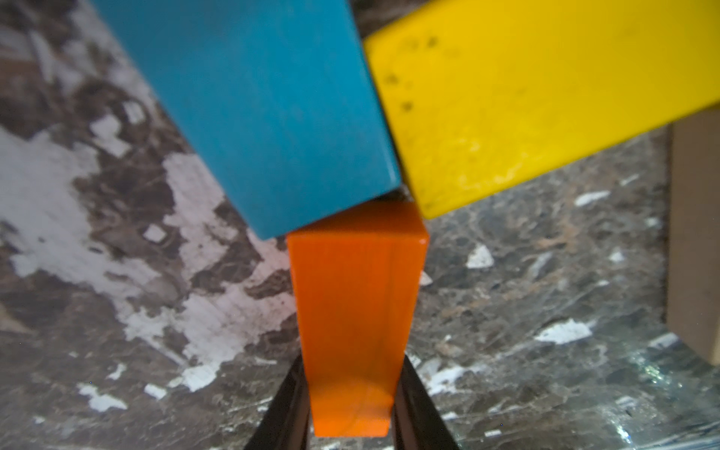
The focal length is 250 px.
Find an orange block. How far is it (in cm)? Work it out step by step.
Pixel: (357, 311)
Endpoints: (299, 329), (412, 314)
Span in the image = sqrt((412 - 299)^2 + (329 - 314)^2) = 114 px
True span ≈ 2.9 cm
Depth = focal length * true span / span in the image = 250 * 2.9 / 114 = 6.4 cm
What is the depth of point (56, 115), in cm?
5.0
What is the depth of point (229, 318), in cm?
8.2
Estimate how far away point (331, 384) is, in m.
0.079
